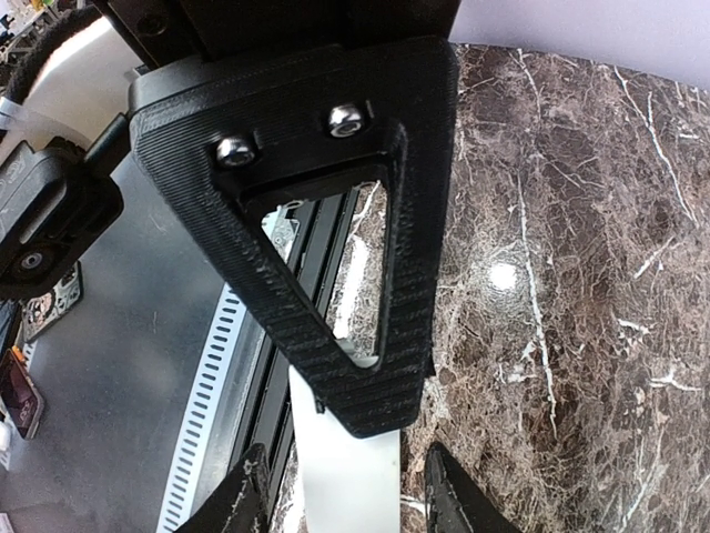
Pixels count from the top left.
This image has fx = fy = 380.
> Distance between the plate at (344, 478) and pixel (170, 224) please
Just about 18.6 inches.
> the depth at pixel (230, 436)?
Roughly 13.7 inches.
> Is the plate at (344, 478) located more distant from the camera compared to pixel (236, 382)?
no
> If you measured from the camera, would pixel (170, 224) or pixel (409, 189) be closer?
I'd say pixel (409, 189).
